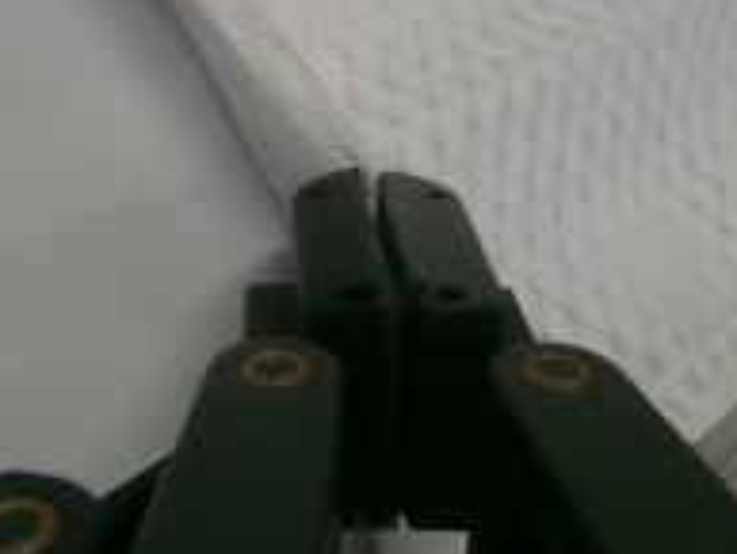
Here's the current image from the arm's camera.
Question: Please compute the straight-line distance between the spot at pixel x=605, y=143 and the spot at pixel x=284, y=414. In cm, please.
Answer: Roughly 9.3 cm.

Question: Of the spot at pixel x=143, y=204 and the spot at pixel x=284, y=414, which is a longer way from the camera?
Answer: I think the spot at pixel x=143, y=204.

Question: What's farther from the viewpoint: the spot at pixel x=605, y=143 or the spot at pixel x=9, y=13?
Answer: The farther one is the spot at pixel x=605, y=143.

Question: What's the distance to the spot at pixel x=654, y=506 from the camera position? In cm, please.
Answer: Looks like 6.2 cm.

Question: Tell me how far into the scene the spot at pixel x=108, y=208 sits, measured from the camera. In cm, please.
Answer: Roughly 10.5 cm from the viewpoint.

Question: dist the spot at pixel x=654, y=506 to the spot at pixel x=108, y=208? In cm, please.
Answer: I'd say 7.3 cm.

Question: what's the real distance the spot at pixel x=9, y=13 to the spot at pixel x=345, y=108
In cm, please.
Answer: 4.6 cm

